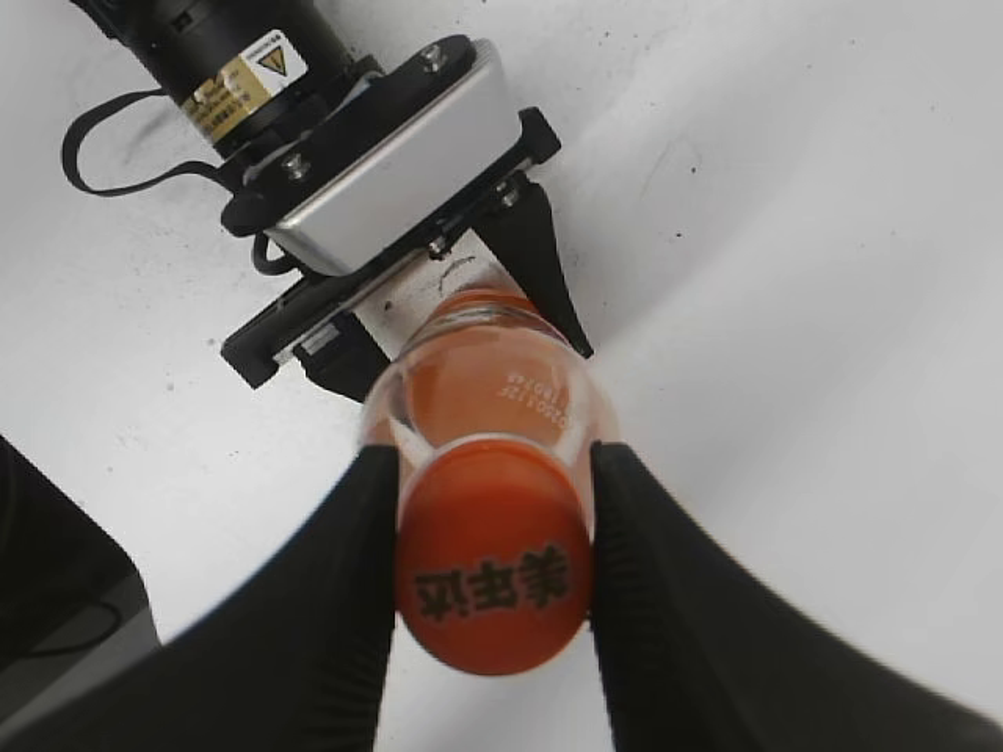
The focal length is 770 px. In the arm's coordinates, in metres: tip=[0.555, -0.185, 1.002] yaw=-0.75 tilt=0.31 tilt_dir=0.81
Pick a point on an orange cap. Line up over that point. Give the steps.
Orange cap: pixel (494, 552)
Spot straight below the gripper: (497, 508)
Gap right in the image: about -0.001 m
Gap up in the image: about -0.001 m
Image right, in the arm's axes = (cos(yaw), sin(yaw)) = (cos(-0.75), sin(-0.75)) = (0.732, -0.682)
Image up, in the arm's axes = (-sin(yaw), cos(yaw)) = (0.682, 0.732)
Move = gap right * image right + gap up * image up = -0.001 * (0.732, -0.682) + (-0.001) * (0.682, 0.732) = (-0.001, 0.000) m
Target = tip + move = (0.555, -0.185) + (-0.001, 0.000) = (0.554, -0.185) m
Length of the move = sqrt((-0.001)^2 + 0.000^2) = 0.001 m
Lined up before the move (within 0.02 m)? 0.001 < 0.02, so yes
